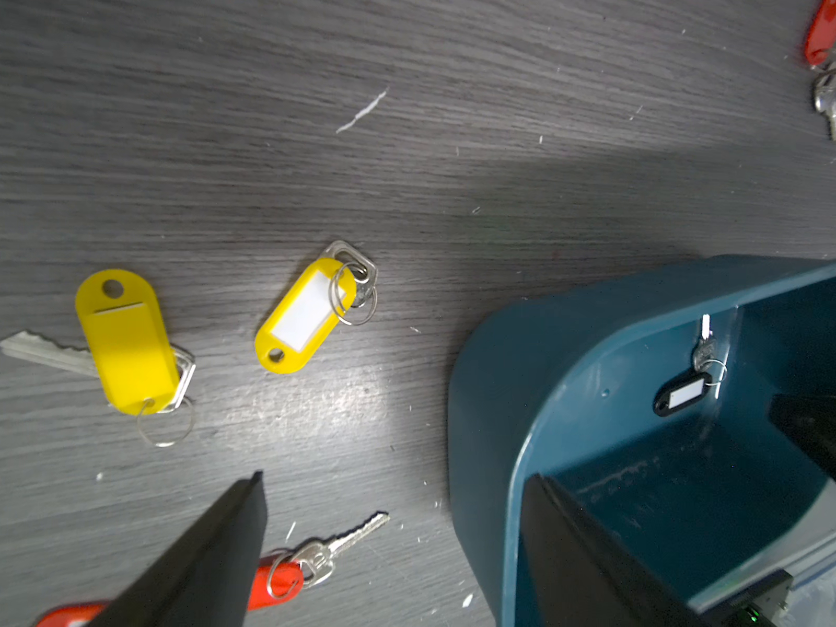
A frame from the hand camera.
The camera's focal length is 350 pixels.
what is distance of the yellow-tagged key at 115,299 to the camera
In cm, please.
Depth: 11 cm.

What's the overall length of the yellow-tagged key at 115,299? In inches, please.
It comes to about 2 in.

